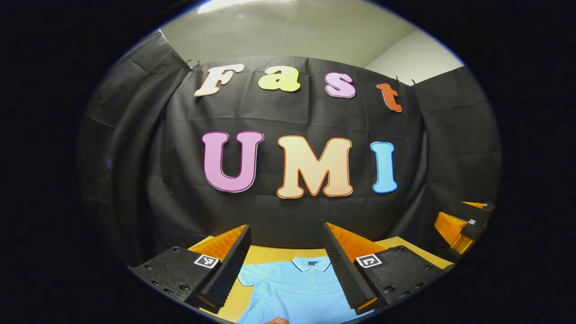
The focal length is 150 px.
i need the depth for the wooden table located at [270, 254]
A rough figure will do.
about 519mm
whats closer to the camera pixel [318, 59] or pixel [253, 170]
pixel [253, 170]
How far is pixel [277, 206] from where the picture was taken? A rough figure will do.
about 580mm
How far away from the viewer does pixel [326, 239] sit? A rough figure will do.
about 122mm
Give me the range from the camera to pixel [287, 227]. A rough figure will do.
about 577mm
